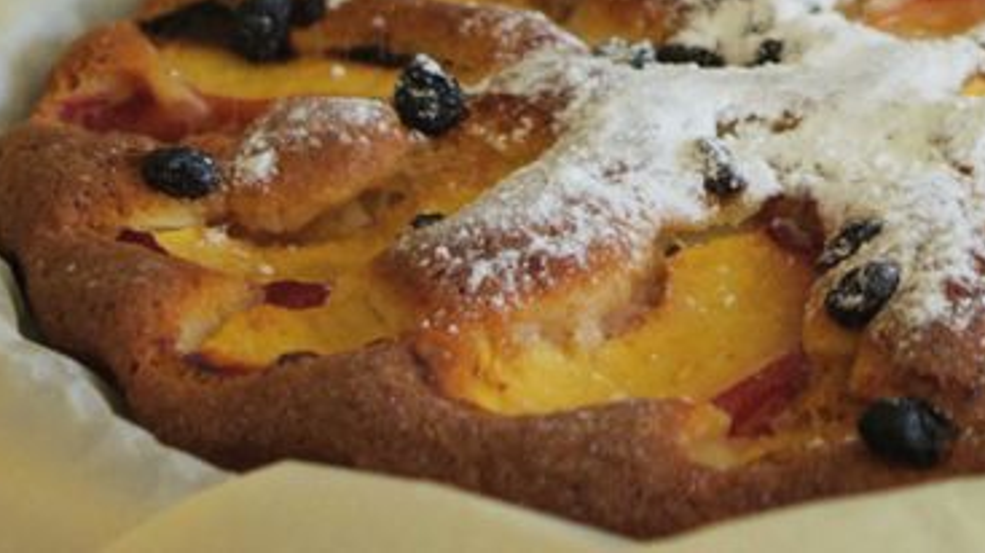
1. I want to know how far the peach slice @ x=669, y=339 is from the golden brown crust @ x=594, y=234.
1.9 centimeters.
2. How far does the camera sit from the golden brown crust @ x=594, y=234?
62.1 centimeters.
3. To pick up the peach slice @ x=669, y=339, how wide is it across?
2.1 centimeters.
